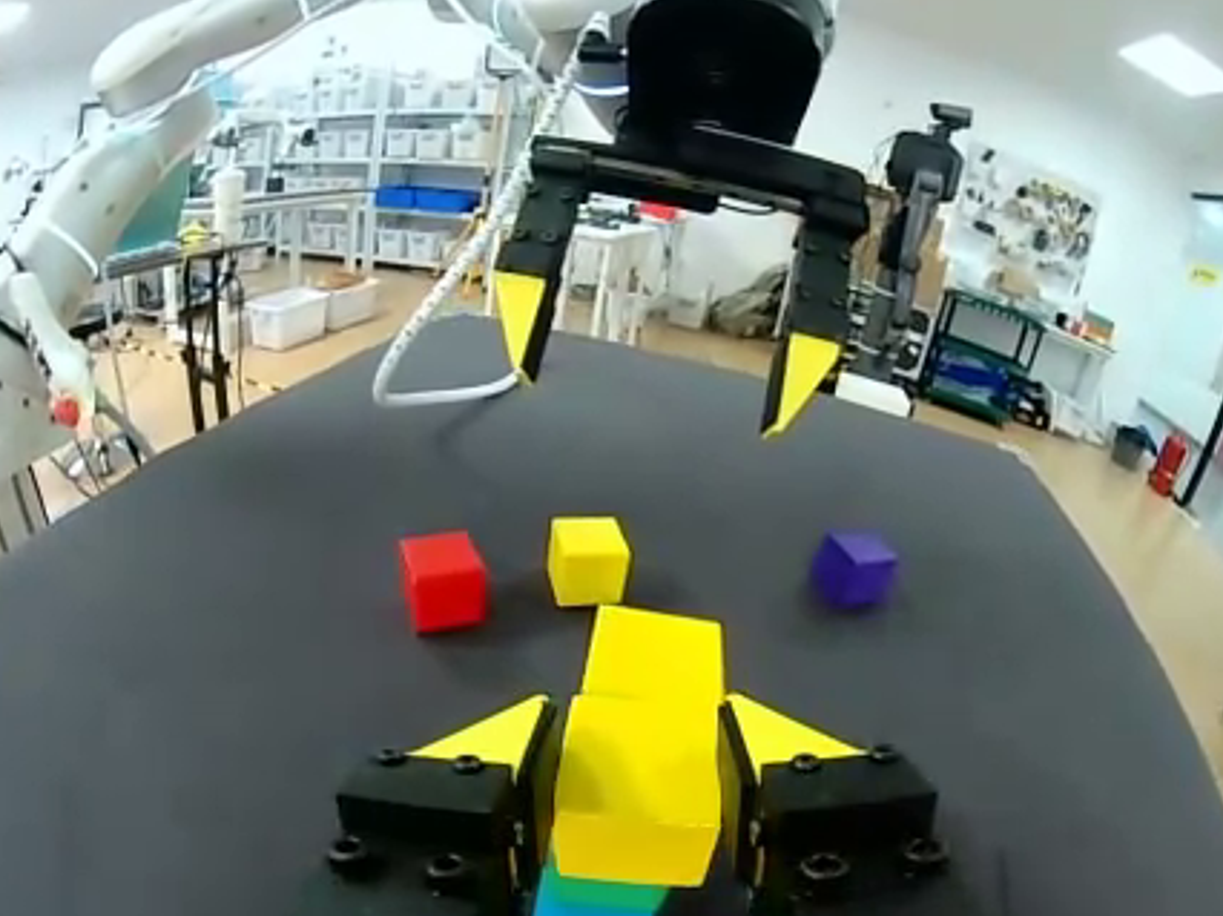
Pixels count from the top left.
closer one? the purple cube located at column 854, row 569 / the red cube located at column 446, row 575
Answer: the red cube
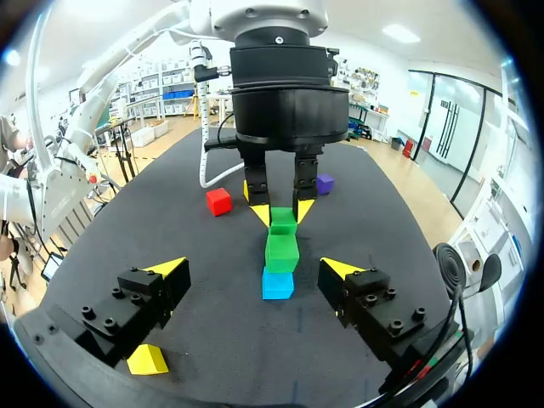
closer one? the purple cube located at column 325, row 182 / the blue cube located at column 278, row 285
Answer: the blue cube
